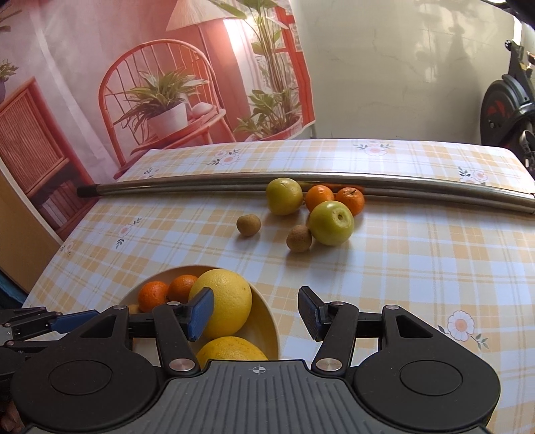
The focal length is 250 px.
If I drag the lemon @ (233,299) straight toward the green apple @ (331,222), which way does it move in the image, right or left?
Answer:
right
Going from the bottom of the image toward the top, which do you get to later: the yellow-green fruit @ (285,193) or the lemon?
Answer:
the yellow-green fruit
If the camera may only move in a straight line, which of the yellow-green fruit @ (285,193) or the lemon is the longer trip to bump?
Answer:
the yellow-green fruit
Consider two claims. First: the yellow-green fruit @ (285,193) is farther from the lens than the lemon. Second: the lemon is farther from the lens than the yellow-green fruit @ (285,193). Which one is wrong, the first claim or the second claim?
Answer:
the second claim
